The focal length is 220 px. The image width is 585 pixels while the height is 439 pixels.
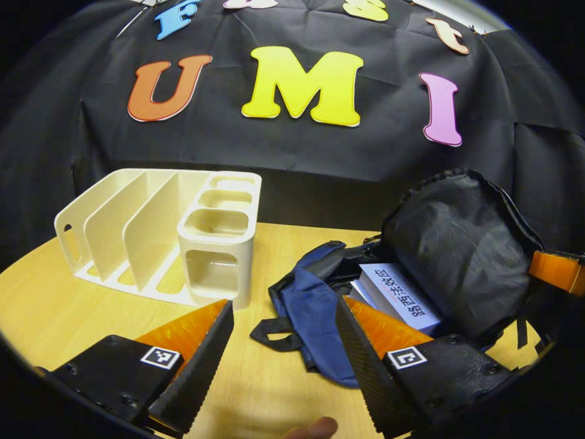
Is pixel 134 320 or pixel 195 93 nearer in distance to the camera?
pixel 134 320

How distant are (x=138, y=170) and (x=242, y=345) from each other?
0.457 metres

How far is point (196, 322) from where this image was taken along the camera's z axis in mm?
97

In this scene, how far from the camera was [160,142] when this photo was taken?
1.791ft

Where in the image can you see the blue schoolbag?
(308,307)

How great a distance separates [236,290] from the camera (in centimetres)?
29.3

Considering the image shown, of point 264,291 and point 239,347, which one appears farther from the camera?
point 264,291

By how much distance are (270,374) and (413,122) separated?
0.773 meters

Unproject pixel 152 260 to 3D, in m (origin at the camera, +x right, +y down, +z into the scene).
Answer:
(-0.251, 0.086, 0.323)

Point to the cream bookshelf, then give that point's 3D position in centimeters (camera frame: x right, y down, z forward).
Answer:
[162,232], at (-25.1, 2.9, 36.2)

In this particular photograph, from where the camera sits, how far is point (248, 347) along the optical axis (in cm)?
24.1

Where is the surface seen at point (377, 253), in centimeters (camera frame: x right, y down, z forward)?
(16.4, 7.6, 38.9)

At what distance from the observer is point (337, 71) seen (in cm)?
49.8

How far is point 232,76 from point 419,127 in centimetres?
61.4

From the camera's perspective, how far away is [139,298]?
0.257m

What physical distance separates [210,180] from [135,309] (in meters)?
0.299

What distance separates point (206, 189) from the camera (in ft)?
1.199

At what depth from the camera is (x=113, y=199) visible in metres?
0.284

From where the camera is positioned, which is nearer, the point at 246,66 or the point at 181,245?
the point at 181,245

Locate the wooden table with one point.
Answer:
[60, 307]
